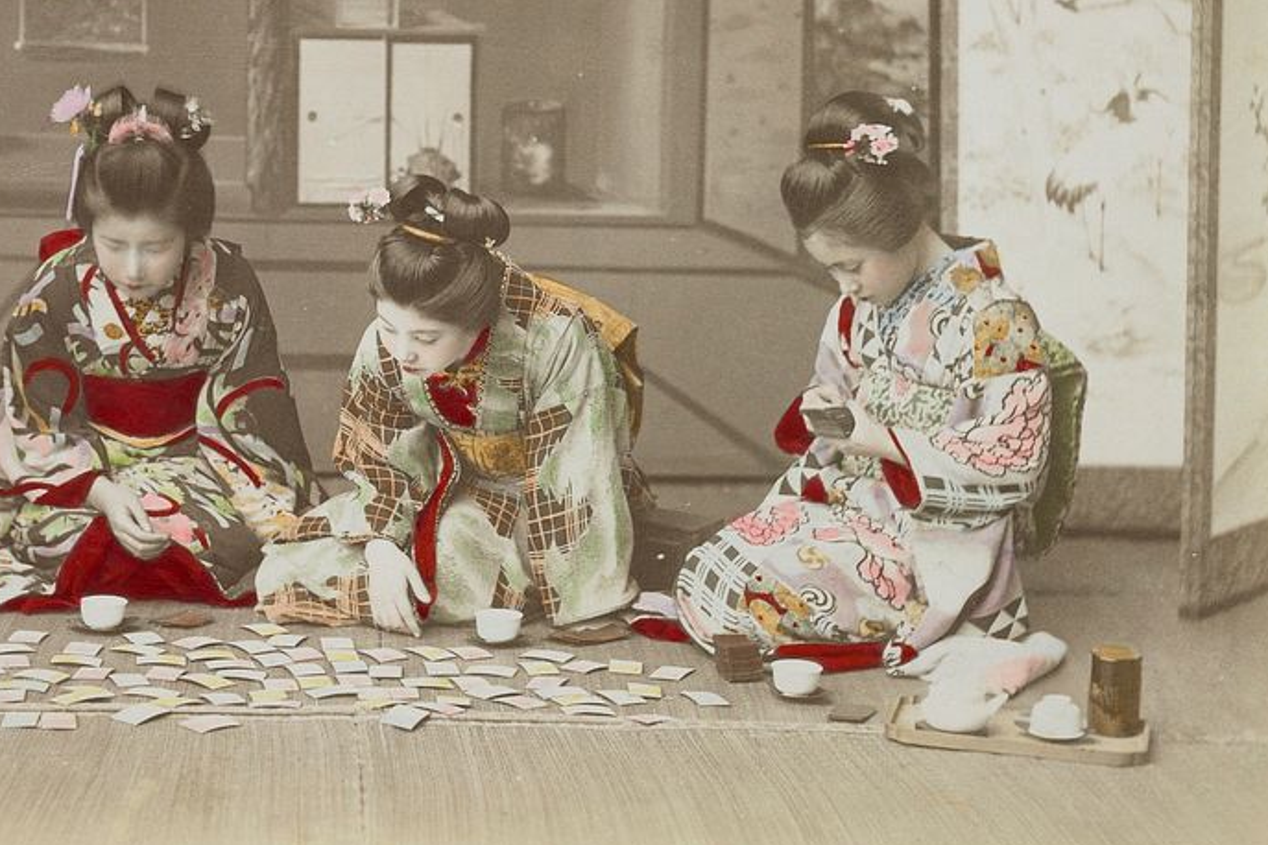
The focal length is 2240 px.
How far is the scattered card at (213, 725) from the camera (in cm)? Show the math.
Edge pixels: (180, 725), (240, 720)
Real size ~ 10.7 cm
Size in the image = sqrt((240 - 180)**2 + (725 - 720)**2) = 60 px
Distance = focal length * real size / size in the image = 2240 * 10.7 / 60 = 399.5 cm
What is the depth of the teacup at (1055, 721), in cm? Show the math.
Edge pixels: (1025, 721), (1085, 721)
Real size ~ 10.4 cm
Size in the image = 1085 - 1025 = 60 px
Distance = focal length * real size / size in the image = 2240 * 10.4 / 60 = 388.3 cm
